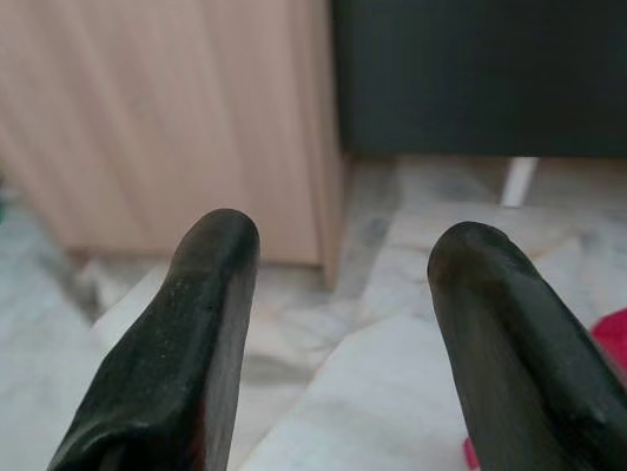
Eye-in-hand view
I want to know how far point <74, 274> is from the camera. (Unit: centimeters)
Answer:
102.3 centimeters.
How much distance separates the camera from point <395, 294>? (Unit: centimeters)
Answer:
93.4 centimeters.
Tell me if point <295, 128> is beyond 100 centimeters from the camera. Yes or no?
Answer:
No.
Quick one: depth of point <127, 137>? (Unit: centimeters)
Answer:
72.2 centimeters.
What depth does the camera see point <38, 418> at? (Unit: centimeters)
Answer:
83.0 centimeters.
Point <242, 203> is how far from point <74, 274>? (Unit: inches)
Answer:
18.8 inches.
